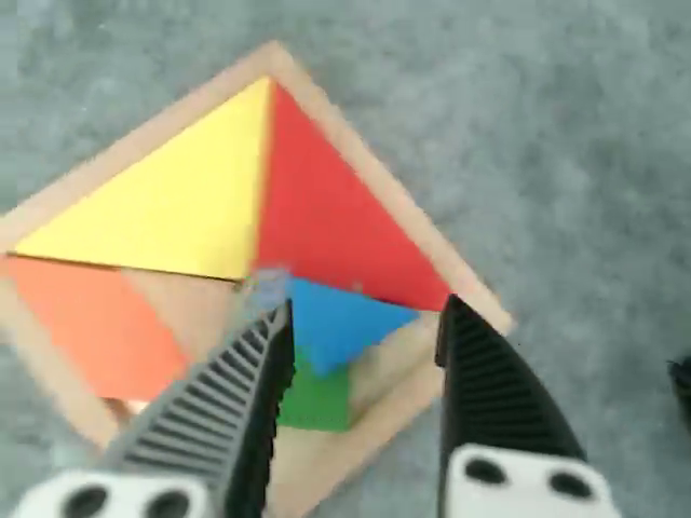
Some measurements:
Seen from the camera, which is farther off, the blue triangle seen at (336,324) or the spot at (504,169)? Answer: the spot at (504,169)
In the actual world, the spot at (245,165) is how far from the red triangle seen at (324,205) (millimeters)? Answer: 28 mm
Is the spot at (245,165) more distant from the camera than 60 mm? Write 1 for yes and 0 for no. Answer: 1
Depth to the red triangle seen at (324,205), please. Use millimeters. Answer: 153 mm
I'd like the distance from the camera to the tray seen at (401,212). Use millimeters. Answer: 156 mm
